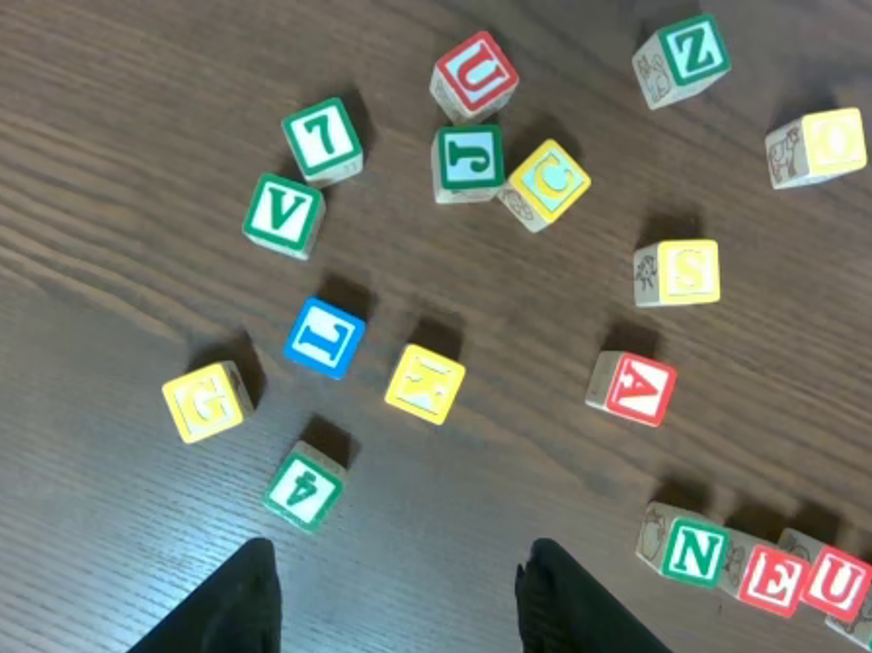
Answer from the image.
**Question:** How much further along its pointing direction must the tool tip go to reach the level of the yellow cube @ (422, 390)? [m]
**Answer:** 0.190

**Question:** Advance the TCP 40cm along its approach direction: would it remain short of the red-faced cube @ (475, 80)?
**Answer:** No

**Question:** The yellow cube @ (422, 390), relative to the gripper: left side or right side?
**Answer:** right

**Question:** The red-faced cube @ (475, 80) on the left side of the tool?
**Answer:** No

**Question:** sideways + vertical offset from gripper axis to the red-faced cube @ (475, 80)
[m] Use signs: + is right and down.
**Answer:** [0.038, -0.056]

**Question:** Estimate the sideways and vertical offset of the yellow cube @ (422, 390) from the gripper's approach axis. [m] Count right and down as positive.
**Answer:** [0.013, 0.076]

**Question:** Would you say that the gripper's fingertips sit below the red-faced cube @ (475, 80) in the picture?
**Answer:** Yes

